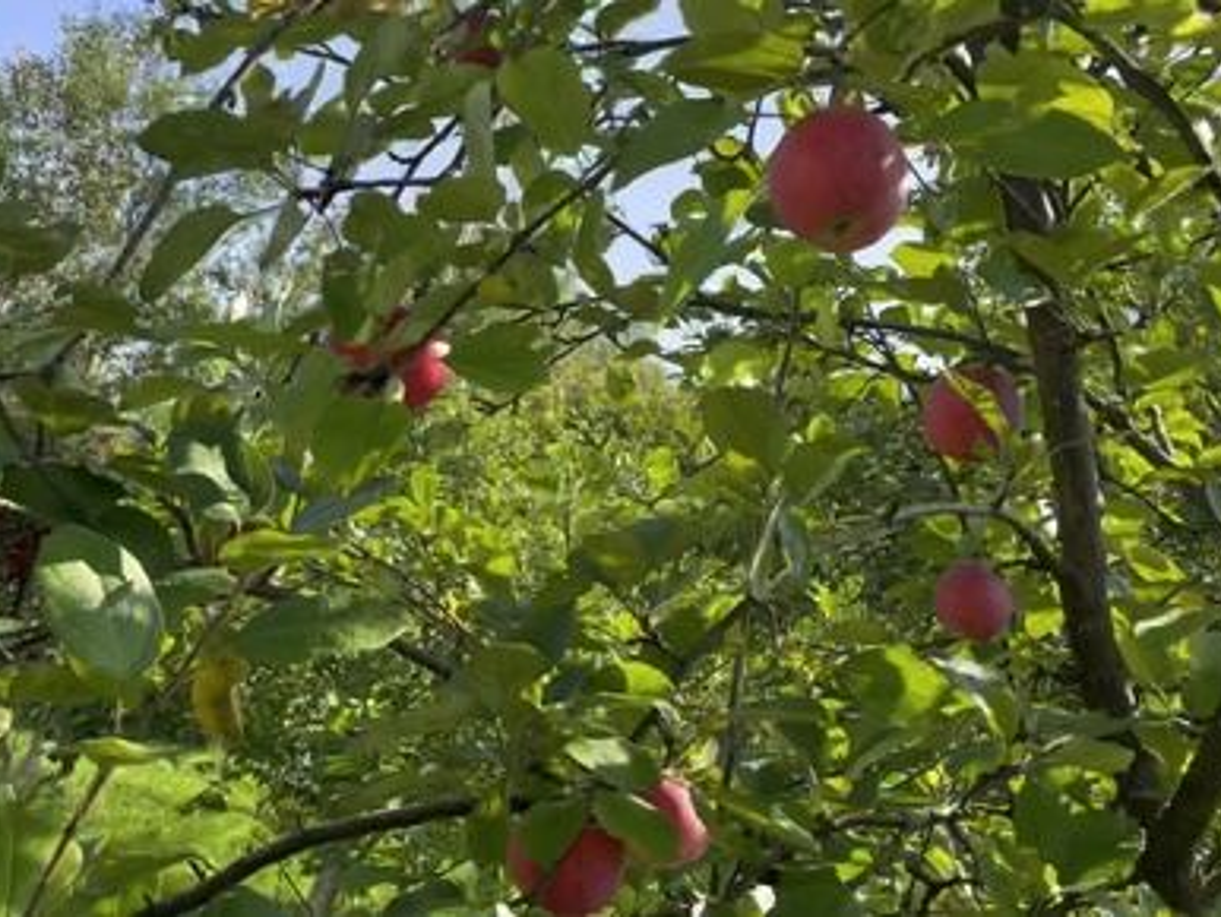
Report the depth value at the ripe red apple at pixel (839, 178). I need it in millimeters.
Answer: 1202 mm.
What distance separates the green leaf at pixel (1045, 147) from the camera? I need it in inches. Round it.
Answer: 44 in.
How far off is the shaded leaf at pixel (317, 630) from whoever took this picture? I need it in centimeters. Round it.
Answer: 114 cm.
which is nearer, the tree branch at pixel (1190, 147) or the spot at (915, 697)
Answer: The spot at (915, 697).
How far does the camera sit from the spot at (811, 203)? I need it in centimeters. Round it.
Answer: 122 cm.
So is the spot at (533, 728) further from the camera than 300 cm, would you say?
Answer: No.
